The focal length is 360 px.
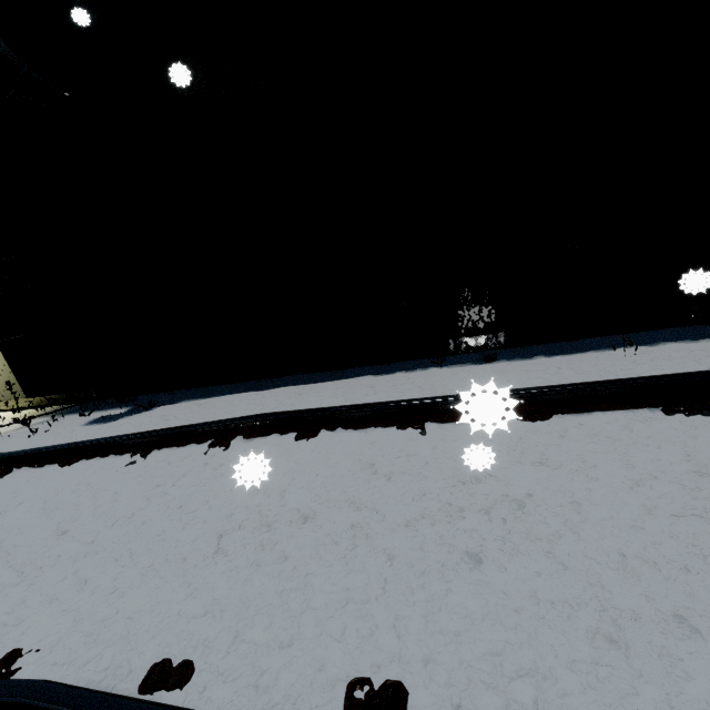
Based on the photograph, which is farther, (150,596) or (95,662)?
(150,596)

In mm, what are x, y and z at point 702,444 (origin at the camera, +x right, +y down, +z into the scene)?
(1944, 499, 1984)

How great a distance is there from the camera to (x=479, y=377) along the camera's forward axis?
342cm

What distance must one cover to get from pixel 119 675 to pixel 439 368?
3440mm

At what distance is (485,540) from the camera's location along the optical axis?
1.69m

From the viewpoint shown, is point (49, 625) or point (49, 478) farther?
point (49, 478)

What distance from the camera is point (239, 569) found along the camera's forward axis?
1866 mm

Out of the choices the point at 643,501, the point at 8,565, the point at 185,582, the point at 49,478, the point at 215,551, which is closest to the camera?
the point at 643,501

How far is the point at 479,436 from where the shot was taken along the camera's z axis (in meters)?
2.52

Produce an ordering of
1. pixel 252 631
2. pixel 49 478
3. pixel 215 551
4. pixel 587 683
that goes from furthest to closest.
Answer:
pixel 49 478, pixel 215 551, pixel 252 631, pixel 587 683

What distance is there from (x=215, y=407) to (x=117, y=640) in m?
2.79

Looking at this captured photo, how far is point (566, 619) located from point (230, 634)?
135cm

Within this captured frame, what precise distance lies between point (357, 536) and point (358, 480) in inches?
18.5

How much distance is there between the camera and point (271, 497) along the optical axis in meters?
2.39

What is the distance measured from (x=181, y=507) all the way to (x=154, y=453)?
114 cm

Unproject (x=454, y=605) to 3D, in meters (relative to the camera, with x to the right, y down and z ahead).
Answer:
(0.40, 1.01, 1.44)

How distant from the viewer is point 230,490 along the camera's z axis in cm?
255

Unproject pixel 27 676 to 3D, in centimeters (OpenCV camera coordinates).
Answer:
(-141, 138, 153)

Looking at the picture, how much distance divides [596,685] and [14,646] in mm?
2460

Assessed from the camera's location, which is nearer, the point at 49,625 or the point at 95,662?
the point at 95,662

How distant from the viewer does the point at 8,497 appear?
322 centimetres

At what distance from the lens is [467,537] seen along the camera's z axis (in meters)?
1.73

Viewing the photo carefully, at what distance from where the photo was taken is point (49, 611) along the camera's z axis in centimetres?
186
